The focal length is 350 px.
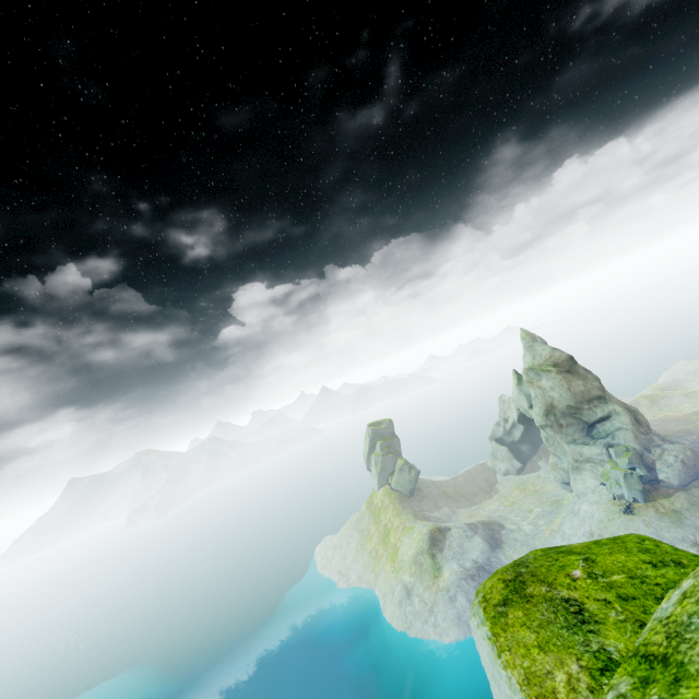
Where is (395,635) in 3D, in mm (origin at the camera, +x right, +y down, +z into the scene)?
(7126, 43847, 53656)

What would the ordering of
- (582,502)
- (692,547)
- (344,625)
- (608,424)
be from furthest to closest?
(344,625), (608,424), (582,502), (692,547)

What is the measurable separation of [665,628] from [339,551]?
299ft

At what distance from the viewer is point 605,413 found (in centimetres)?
5934

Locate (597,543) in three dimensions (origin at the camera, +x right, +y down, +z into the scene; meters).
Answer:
(1.63, 1.27, 2.29)

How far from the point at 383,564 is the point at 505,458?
34645 mm

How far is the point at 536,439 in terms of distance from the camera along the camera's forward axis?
3125 inches

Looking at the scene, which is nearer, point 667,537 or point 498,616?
point 498,616

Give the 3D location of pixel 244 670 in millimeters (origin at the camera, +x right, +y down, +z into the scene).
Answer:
(-19733, 60018, 65438)

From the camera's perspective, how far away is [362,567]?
7144cm

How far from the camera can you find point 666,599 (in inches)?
34.7

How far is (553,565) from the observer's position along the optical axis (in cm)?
222

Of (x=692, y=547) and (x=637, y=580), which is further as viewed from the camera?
(x=692, y=547)

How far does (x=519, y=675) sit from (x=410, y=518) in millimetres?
76014

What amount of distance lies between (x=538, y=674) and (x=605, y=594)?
56 cm

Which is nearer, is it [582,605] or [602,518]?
[582,605]

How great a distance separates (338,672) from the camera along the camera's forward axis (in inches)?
2231

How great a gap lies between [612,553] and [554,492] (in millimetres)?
80220

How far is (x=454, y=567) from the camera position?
5469cm

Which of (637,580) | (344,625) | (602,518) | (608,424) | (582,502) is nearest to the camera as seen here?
(637,580)

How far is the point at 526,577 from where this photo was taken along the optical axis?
223cm

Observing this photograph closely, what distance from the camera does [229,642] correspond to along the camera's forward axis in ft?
262

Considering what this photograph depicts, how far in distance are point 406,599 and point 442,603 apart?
6212 mm
